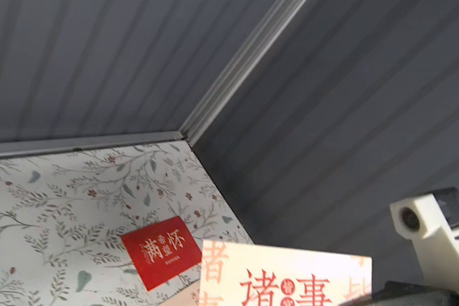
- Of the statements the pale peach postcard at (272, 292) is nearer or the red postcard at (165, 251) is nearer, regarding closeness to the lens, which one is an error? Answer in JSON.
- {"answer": "the red postcard is nearer"}
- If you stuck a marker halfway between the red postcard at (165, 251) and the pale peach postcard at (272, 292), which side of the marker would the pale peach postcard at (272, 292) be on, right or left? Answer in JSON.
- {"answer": "right"}
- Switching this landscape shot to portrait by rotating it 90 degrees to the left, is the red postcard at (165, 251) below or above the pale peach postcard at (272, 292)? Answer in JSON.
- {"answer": "below"}
